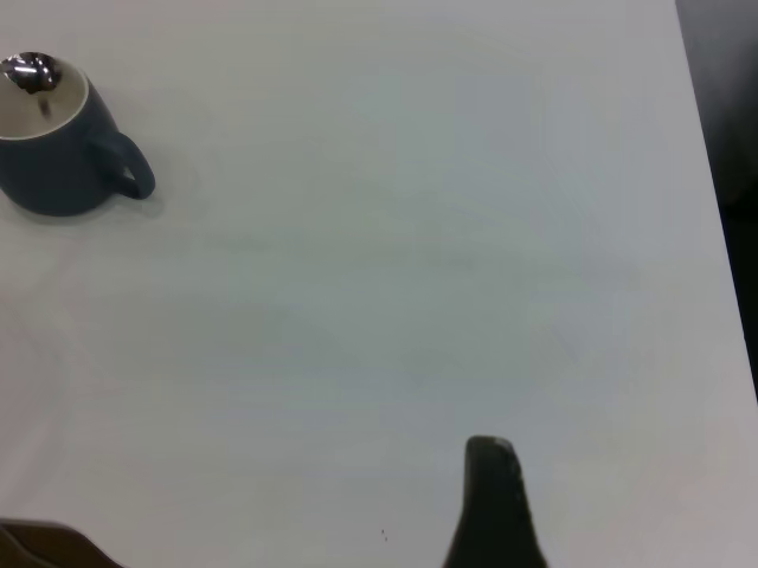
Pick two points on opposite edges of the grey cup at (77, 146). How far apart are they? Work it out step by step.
True size ~ 11.0 cm
Endpoints: (77, 69), (77, 214)
Size in pixels = 214 - 69 = 145 px
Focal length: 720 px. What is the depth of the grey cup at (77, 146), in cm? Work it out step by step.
Depth = focal length * true size / size in pixels = 720 * 11.0 / 145 = 54.6 cm
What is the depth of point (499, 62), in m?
0.644
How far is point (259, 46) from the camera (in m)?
0.650
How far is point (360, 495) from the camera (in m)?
0.461
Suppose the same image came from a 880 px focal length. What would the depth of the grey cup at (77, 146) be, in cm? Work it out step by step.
Depth = focal length * true size / size in pixels = 880 * 11.0 / 145 = 66.8 cm
